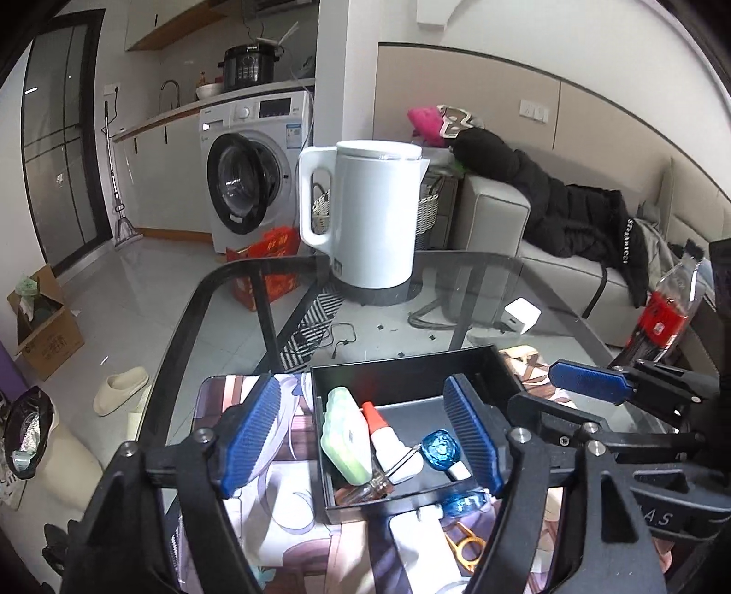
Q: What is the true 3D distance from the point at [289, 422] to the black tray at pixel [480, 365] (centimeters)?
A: ~19.8cm.
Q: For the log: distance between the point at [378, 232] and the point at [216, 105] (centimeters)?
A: ~121.9cm.
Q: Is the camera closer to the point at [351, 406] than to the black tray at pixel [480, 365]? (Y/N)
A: Y.
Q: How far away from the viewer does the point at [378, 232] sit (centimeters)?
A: ~41.4cm.
